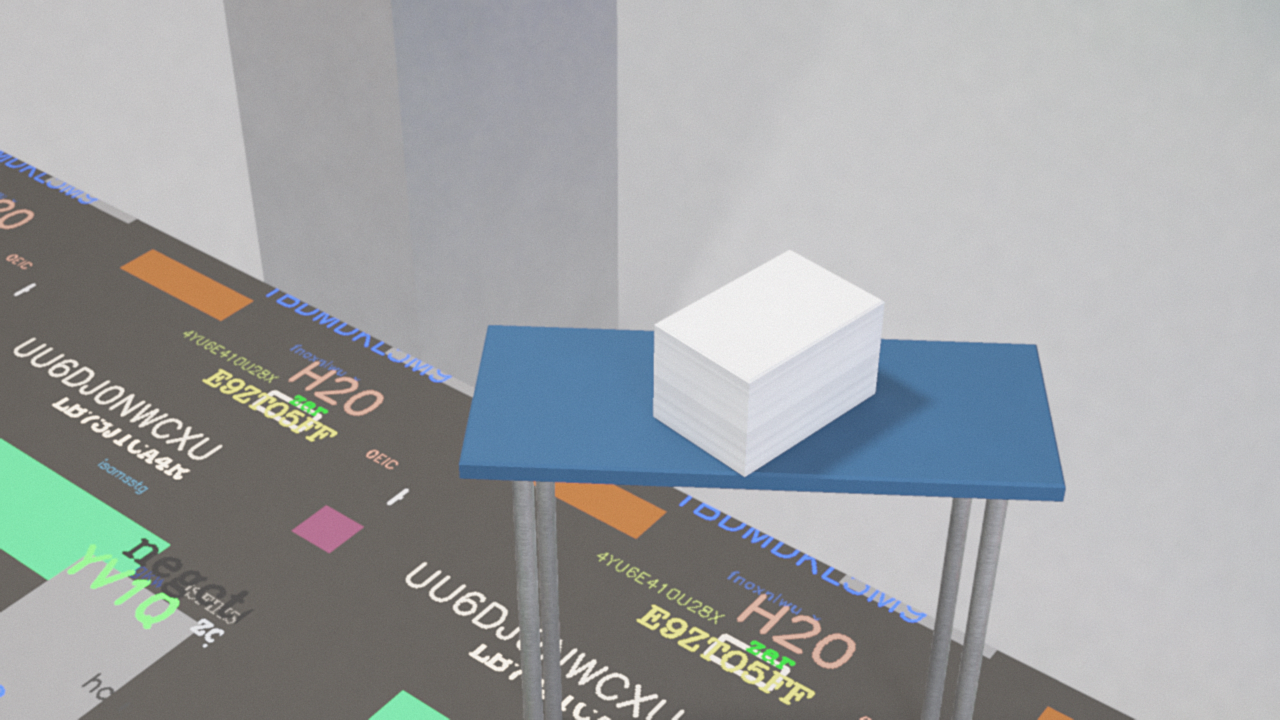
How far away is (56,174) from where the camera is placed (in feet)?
7.977

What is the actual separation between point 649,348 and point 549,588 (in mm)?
130

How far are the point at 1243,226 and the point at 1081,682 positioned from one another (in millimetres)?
876

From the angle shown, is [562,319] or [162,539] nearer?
[162,539]

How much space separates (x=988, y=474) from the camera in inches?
23.83

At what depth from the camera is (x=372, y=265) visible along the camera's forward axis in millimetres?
1660

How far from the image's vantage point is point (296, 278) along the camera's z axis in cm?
174.9

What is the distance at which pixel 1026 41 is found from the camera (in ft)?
9.038

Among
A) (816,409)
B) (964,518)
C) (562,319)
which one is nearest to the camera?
(816,409)

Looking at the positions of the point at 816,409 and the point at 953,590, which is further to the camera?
the point at 953,590

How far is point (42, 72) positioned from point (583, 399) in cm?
224.4

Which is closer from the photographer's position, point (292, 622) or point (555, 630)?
point (555, 630)

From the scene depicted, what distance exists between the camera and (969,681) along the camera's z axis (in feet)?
2.182

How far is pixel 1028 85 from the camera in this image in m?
2.643

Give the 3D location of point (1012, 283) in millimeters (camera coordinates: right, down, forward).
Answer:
(460, -95, 2234)

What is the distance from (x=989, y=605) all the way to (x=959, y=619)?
115.4cm

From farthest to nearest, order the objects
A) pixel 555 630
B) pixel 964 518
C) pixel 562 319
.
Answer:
1. pixel 562 319
2. pixel 555 630
3. pixel 964 518

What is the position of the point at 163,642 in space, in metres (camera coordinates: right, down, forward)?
(-0.219, 0.130, 0.831)

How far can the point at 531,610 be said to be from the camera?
656mm

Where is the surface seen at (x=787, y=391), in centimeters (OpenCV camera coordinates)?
(4.9, 1.0, 59.7)

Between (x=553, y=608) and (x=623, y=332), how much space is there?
0.457 ft

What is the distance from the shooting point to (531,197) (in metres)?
1.729

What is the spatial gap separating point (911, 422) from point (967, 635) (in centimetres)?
8.6
